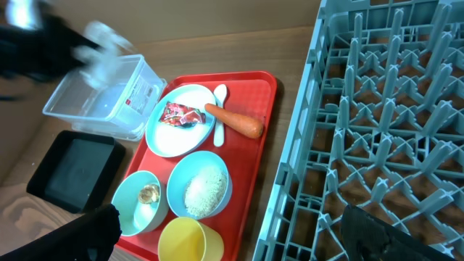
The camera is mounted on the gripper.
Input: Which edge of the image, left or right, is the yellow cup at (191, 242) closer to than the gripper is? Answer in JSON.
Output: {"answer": "left"}
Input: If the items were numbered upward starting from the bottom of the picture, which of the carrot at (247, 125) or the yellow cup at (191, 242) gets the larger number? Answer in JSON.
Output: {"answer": "the carrot"}
